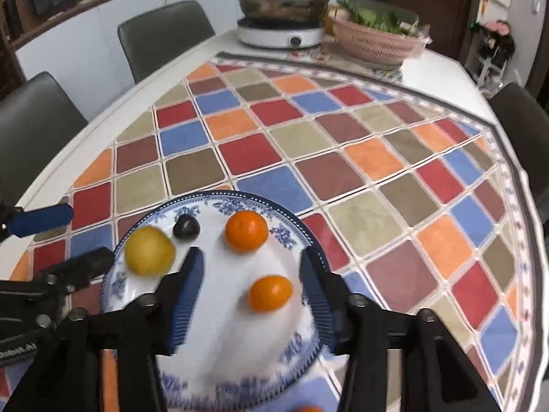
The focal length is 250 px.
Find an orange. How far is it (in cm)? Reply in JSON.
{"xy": [247, 229], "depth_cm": 21.3}
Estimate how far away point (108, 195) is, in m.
0.292
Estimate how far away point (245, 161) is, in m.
0.314
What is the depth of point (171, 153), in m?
0.334
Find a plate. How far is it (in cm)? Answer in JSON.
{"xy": [238, 356], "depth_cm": 16.8}
